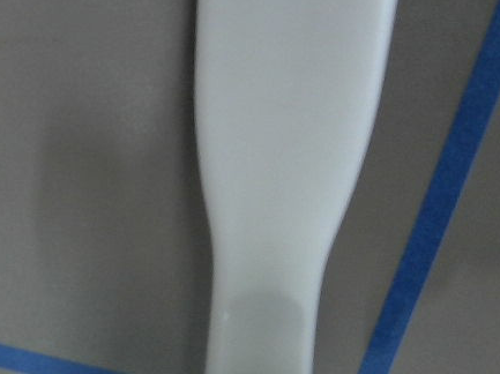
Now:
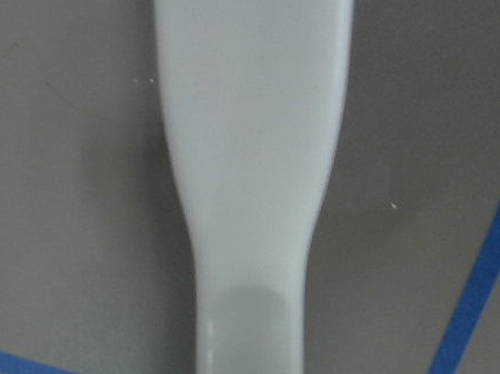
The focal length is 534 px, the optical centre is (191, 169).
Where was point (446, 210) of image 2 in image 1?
[391, 126]
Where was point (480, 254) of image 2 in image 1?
[435, 178]
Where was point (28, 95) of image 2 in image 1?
out of view
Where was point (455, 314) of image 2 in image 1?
[408, 252]
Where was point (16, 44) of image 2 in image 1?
out of view
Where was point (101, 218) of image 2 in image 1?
out of view
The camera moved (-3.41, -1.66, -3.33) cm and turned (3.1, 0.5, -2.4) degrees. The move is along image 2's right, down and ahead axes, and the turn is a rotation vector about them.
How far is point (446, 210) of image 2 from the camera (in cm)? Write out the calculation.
Same point in image 1: (391, 126)
Lens distortion: small
Without the rotation = (391, 126) rotated by (-3.1, -0.5, 2.4) degrees = (386, 163)
Shift in x = 386 - 446 = -60 px
Pixels from centre = 386 - 191 = 195 px
Depth = (focal length · move right - pixels from centre · move ahead) / shift = (534 · (-3.41) - 195 · (-3.33)) / (-60) = (-1820.94 - (-649.35)) / (-60) = -1171.59 / (-60) = 19.5 cm
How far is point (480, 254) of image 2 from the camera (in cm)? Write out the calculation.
Same point in image 1: (435, 178)
Lens distortion: small
Without the rotation = (435, 178) rotated by (-3.1, -0.5, 2.4) degrees = (429, 217)
Shift in x = 429 - 480 = -51 px
Pixels from centre = 429 - 191 = 238 px
Depth = (focal length · move right - pixels from centre · move ahead) / shift = (534 · (-3.41) - 238 · (-3.33)) / (-51) = (-1820.94 - (-792.54)) / (-51) = -1028.4 / (-51) = 20.2 cm
